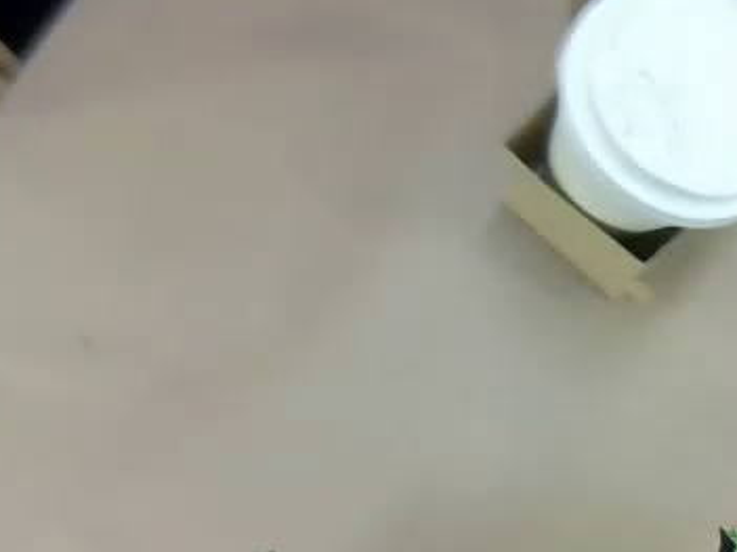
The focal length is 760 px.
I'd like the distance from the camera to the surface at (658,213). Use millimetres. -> Around 243 millimetres.
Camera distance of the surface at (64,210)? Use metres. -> Around 0.466 metres.
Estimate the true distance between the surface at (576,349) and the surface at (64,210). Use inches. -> Around 12.9 inches.
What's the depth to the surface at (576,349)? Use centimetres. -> Around 39.8 centimetres.
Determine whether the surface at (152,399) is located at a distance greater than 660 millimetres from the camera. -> Nope.
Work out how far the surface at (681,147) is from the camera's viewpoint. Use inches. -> Around 9.1 inches.
